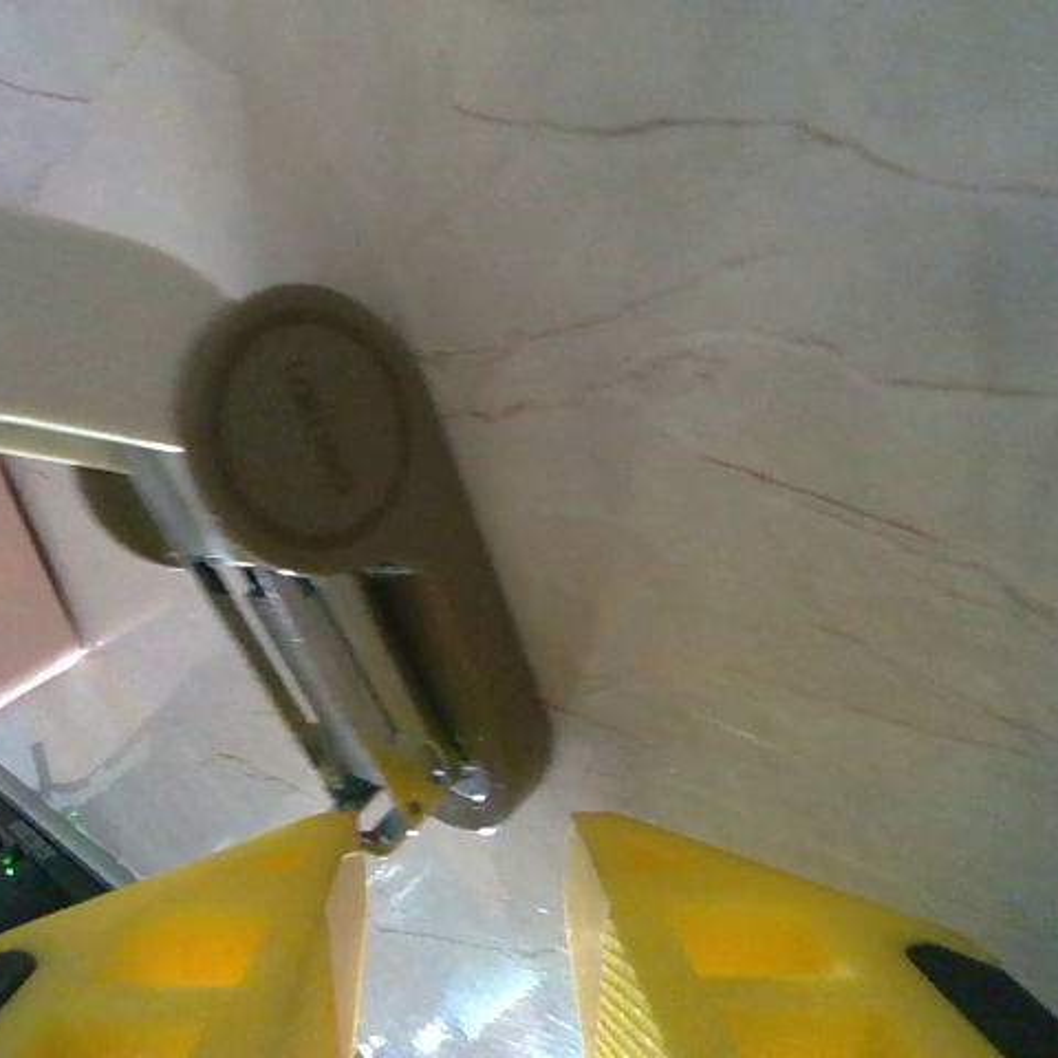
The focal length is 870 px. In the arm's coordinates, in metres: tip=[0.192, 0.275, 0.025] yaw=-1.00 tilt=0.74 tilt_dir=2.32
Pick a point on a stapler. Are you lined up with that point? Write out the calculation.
Stapler: pixel (393, 640)
Where the gripper would land, going straight down: (504, 817)
Gap right in the picture ≈ -0.013 m
Gap up in the picture ≈ 0.021 m
Picture right, in the arm's axes = (cos(yaw), sin(yaw)) = (cos(-1.00), sin(-1.00)) = (0.540, -0.841)
Picture up, in the arm's axes = (-sin(yaw), cos(yaw)) = (0.841, 0.540)
Move = gap right × picture right + gap up × picture up = -0.013 × (0.540, -0.841) + 0.021 × (0.841, 0.540) = (0.011, 0.022) m
Target = tip + move = (0.192, 0.275) + (0.011, 0.022) = (0.203, 0.297) m
Length of the move = √(0.011² + 0.022²) = 0.025 m
Lined up (within 0.02 m)? 0.025 ≥ 0.02, so no
